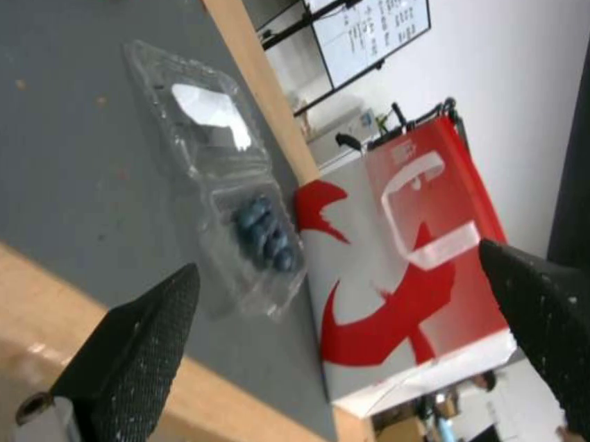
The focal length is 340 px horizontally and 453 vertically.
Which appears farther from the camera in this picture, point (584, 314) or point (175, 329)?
point (175, 329)

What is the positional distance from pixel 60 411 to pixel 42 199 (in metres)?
0.145

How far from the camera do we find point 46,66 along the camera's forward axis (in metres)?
0.209

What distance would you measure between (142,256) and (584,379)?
0.773 feet

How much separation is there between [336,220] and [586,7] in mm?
3608

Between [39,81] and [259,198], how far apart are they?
0.259m

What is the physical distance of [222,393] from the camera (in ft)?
0.889

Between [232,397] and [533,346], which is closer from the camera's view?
[533,346]

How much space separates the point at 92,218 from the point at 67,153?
0.032 m

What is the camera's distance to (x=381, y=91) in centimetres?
313.5

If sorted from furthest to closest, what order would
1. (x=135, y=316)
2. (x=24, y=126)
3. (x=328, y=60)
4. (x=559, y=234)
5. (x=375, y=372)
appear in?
(x=559, y=234) > (x=328, y=60) > (x=375, y=372) > (x=24, y=126) > (x=135, y=316)

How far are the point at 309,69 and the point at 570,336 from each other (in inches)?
129.34

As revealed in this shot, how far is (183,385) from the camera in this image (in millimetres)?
235

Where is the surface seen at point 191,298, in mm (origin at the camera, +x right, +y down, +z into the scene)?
(-36, 20, 120)

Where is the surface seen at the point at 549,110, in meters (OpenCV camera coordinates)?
(2.629, -0.857, 3.342)

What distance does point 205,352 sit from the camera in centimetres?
26.8

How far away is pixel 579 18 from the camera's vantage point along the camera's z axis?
9.383 ft

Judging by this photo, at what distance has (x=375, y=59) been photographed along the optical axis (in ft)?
9.244

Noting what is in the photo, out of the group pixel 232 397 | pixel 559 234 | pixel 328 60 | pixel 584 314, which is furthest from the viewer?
pixel 559 234

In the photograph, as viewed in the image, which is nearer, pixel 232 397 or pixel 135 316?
pixel 135 316

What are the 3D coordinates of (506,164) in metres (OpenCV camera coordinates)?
(2.399, -0.486, 3.694)

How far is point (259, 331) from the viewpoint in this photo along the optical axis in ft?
1.180

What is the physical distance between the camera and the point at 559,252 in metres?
4.623
